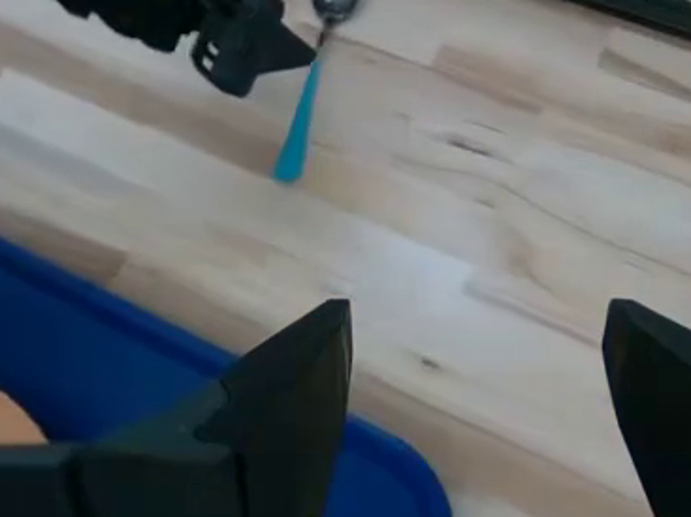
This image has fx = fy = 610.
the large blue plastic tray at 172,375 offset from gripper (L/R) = 182 millimetres left
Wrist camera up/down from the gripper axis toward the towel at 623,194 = not found
